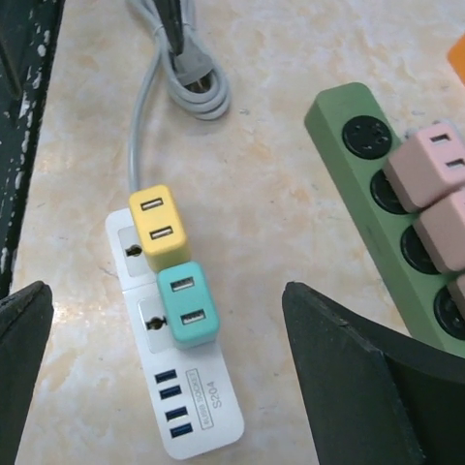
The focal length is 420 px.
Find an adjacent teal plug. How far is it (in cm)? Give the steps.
Position in the image: (193, 319)
Edges: (176, 265), (200, 344)
Span in pixels = √((200 - 176)² + (344 - 265)²) = 83 px
Actual span ≈ 4.3 cm
Depth = focal length × actual span / span in pixels = 420 × 4.3 / 83 = 21.8 cm
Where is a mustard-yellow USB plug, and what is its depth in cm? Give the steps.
Position in the image: (161, 232)
Edges: (138, 235), (180, 220)
Span in pixels = √((180 - 138)² + (235 - 220)²) = 45 px
Actual span ≈ 2.4 cm
Depth = focal length × actual span / span in pixels = 420 × 2.4 / 45 = 22.4 cm
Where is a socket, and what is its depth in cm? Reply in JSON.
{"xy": [347, 102], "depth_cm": 31.5}
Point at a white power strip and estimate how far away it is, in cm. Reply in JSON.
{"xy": [199, 414], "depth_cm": 24.2}
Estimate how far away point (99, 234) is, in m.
0.31
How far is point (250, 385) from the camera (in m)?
0.28
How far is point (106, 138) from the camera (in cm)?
33.6
